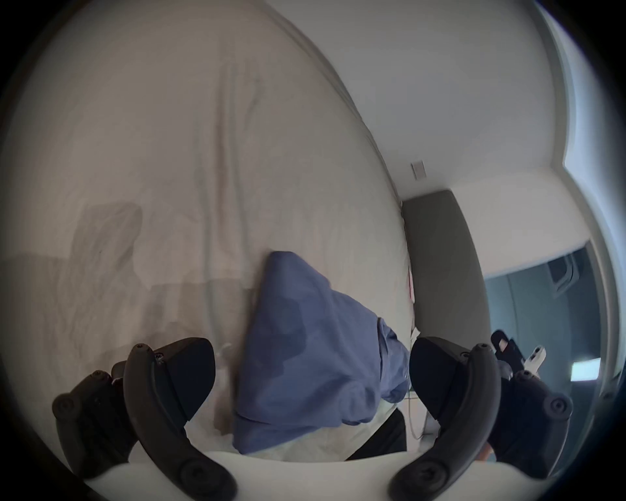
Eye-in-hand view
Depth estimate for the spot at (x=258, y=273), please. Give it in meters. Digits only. 0.154
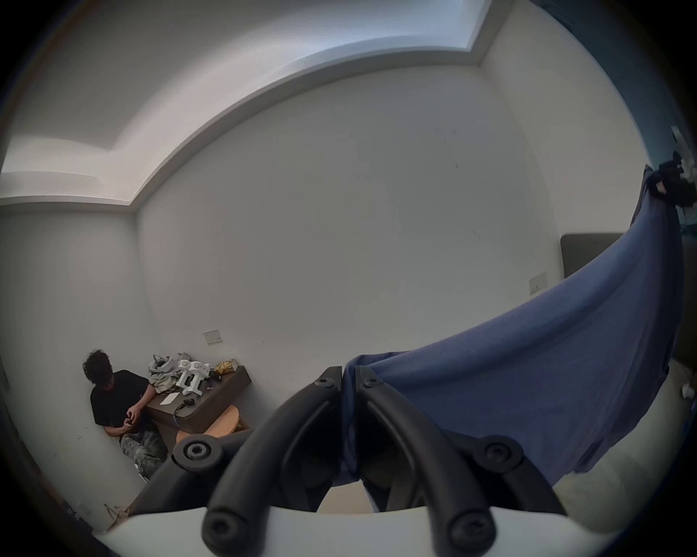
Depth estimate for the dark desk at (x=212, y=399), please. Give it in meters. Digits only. 0.877
